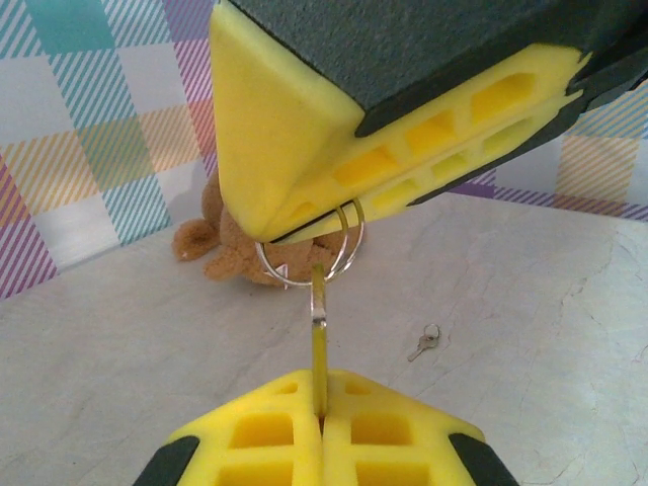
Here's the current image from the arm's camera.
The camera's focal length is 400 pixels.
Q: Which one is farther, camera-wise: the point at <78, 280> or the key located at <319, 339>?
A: The point at <78, 280> is the farther one.
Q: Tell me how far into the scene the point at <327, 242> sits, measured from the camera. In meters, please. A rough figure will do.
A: 0.45 m or so.
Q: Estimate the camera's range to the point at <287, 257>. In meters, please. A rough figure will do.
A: I'd say 0.40 m.
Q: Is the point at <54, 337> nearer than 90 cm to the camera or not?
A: Yes.
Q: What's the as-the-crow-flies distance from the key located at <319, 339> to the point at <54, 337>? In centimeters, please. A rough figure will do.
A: It's about 42 cm.
